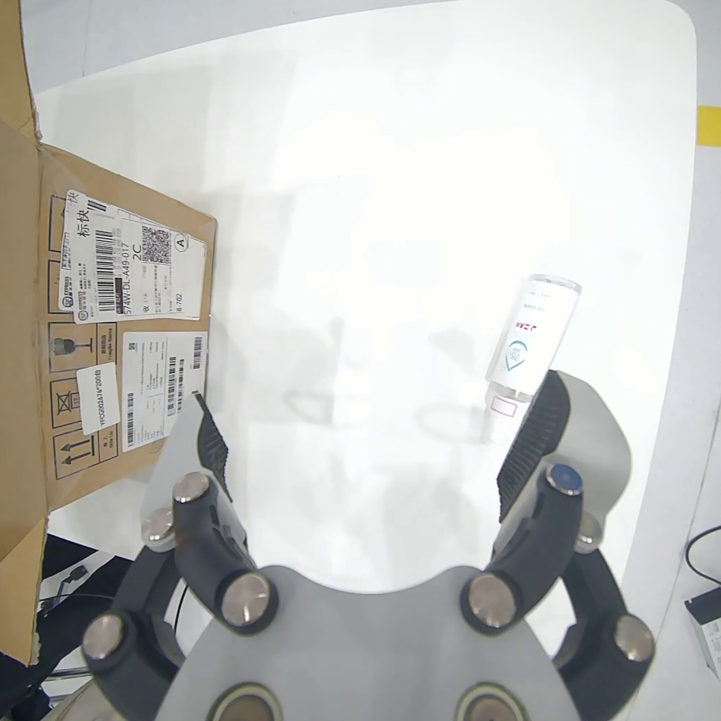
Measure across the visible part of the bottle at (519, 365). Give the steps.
Physical size ≈ 15.4 cm
Edges: (487, 441), (557, 277)
Apparent size = √((557 - 487)² + (441 - 277)²) = 178 px
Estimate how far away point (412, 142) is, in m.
0.282
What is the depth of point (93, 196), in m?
0.207
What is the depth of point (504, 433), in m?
0.298
